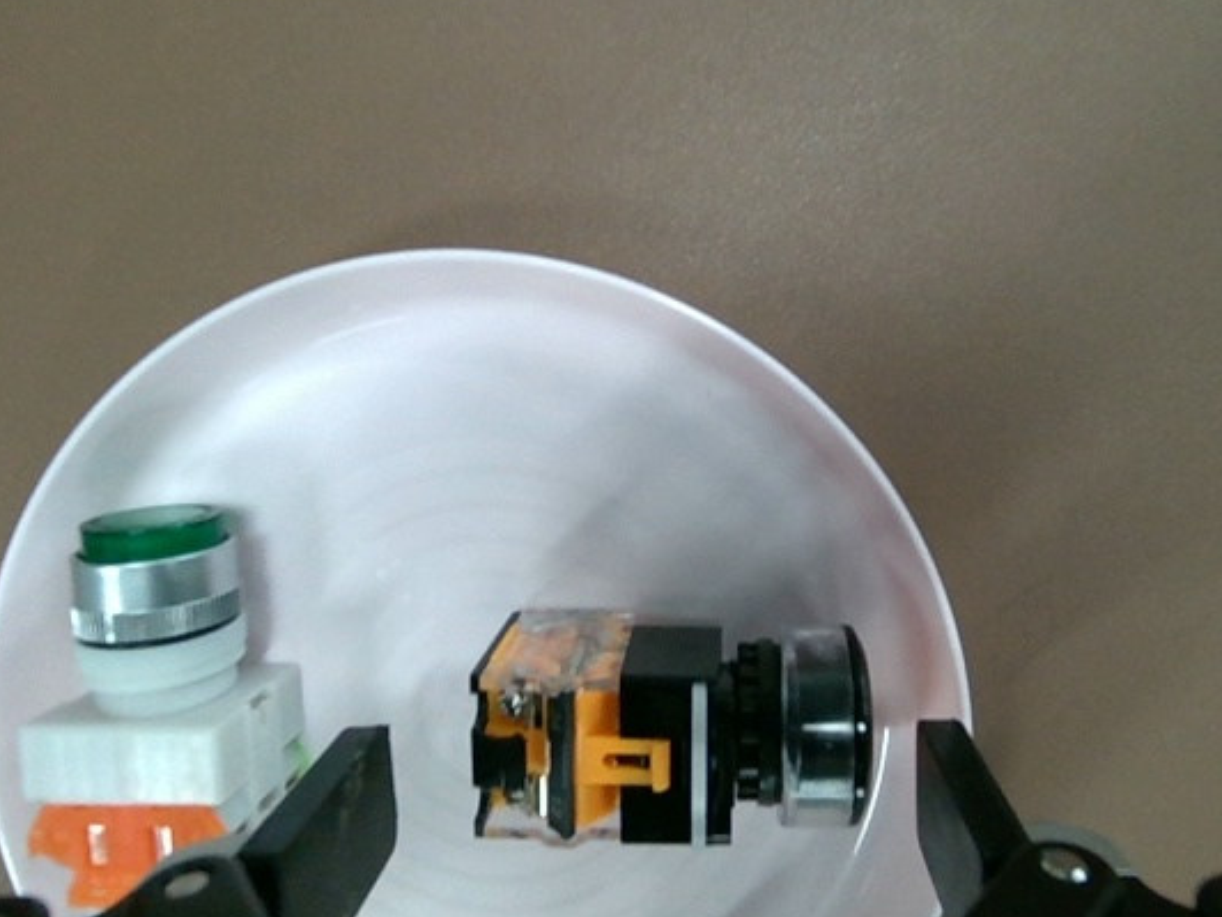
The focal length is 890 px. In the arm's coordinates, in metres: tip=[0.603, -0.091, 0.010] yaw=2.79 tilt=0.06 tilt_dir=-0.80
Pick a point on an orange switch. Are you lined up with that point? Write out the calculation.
Orange switch: pixel (662, 734)
Spot straight below the gripper: (654, 738)
Offset right in the picture ≈ 0.003 m
Offset up in the picture ≈ 0.007 m
Picture right, in the arm's axes = (cos(yaw), sin(yaw)) = (cos(2.79), sin(2.79)) = (-0.939, 0.344)
Picture up, in the arm's axes = (-sin(yaw), cos(yaw)) = (-0.344, -0.939)
Move = offset right * picture right + offset up * picture up = 0.003 * (-0.939, 0.344) + 0.007 * (-0.344, -0.939) = (-0.005, -0.006) m
Goal = tip + move = (0.603, -0.091) + (-0.005, -0.006) = (0.598, -0.097) m
Length of the move = sqrt((-0.005)^2 + (-0.006)^2) = 0.008 m
Lined up (within 0.02 m)? 0.008 < 0.02, so yes
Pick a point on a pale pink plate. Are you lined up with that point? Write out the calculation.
Pale pink plate: pixel (731, 355)
Spot straight below the gripper: (654, 738)
Offset right in the picture ≈ 0.015 m
Offset up in the picture ≈ 0.070 m
Picture right, in the arm's axes = (cos(yaw), sin(yaw)) = (cos(2.79), sin(2.79)) = (-0.939, 0.344)
Picture up, in the arm's axes = (-sin(yaw), cos(yaw)) = (-0.344, -0.939)
Move = offset right * picture right + offset up * picture up = 0.015 * (-0.939, 0.344) + 0.070 * (-0.344, -0.939) = (-0.038, -0.061) m
Goal = tip + move = (0.603, -0.091) + (-0.038, -0.061) = (0.565, -0.152) m
Length of the move = sqrt((-0.038)^2 + (-0.061)^2) = 0.072 m
Lined up (within 0.02 m)? 0.072 >= 0.02, so no
